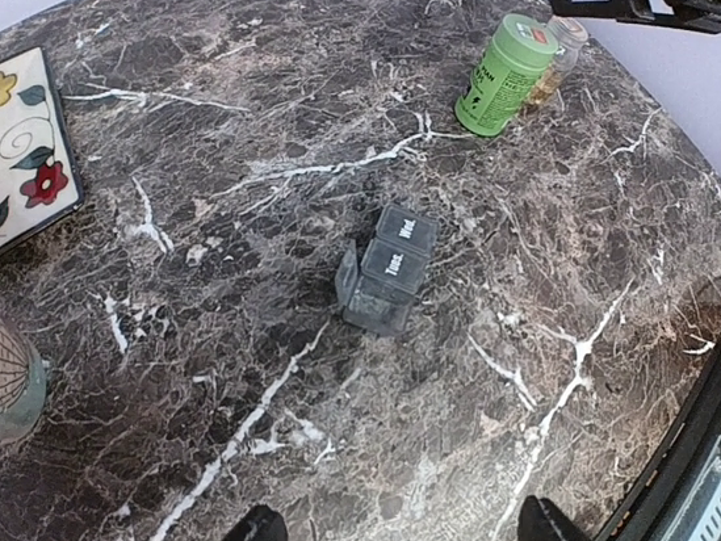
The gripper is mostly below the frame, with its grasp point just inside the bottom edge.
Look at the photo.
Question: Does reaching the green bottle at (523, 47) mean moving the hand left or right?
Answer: Right

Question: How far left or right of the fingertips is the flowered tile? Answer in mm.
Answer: 265 mm left

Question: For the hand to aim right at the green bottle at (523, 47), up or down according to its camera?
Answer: Up

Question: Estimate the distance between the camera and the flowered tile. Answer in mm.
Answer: Approximately 248 mm

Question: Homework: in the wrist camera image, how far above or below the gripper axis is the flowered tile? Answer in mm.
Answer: 55 mm up

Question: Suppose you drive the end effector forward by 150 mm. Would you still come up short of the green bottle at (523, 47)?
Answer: Yes

